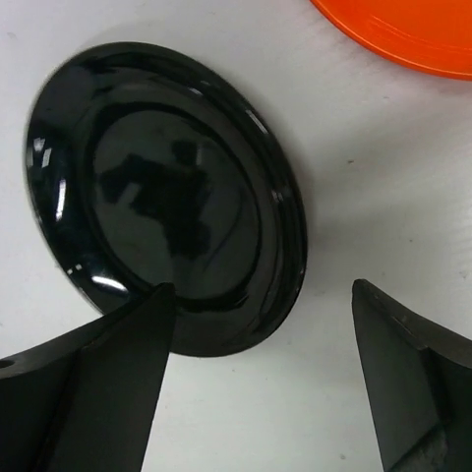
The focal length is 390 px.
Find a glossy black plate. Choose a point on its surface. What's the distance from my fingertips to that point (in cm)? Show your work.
Where the fingertips would meet: at (263, 289), depth ≈ 14.9 cm
Glossy black plate: at (162, 181), depth ≈ 17.9 cm
Forward = object depth - fingertip depth = 17.9 - 14.9 = 3.0 cm
Right of the fingertips ≈ -4.8 cm
Down from the fingertips ≈ -4.6 cm
Straight-line distance = sqrt(forward^2 + right^2 + down^2) = sqrt(3.0^2 + (-4.8)^2 + (-4.6)^2) = 7.3 cm
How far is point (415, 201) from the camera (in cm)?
14.8
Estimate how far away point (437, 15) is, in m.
0.12
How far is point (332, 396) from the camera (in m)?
0.20
